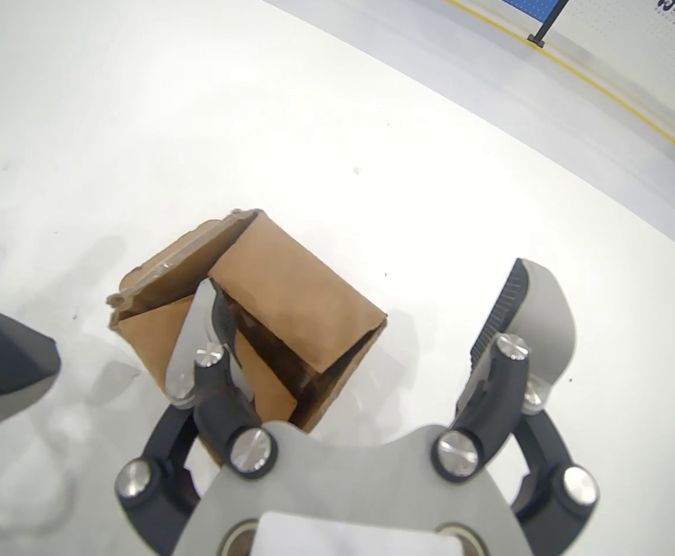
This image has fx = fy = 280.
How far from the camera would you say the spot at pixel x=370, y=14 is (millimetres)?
1639 mm

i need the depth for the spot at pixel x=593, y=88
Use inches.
75.4 in

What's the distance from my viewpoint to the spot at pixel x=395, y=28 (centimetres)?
162.9 cm

